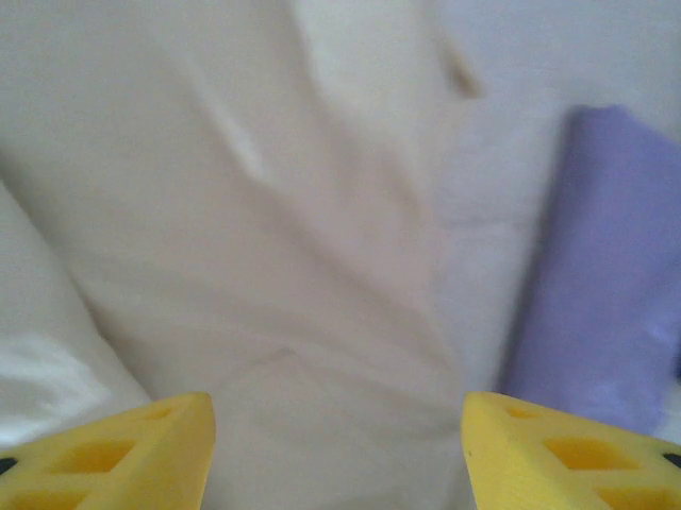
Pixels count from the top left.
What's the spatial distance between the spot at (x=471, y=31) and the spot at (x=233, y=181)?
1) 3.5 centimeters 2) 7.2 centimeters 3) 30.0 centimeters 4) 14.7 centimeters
4) 14.7 centimeters

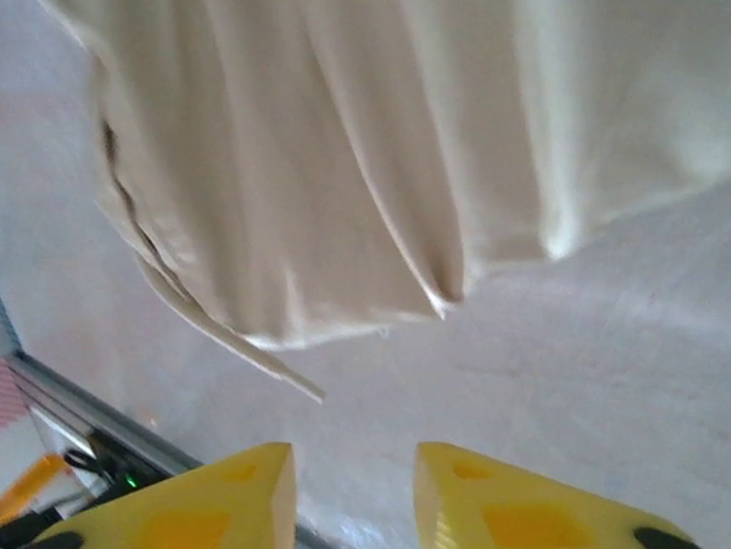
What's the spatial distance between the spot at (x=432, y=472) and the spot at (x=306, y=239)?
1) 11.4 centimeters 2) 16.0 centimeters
1) 11.4 centimeters

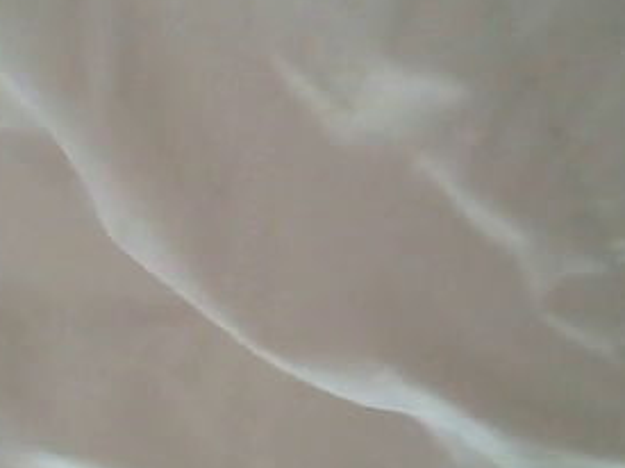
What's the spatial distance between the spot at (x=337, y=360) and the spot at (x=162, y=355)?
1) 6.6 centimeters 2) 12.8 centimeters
1) 6.6 centimeters

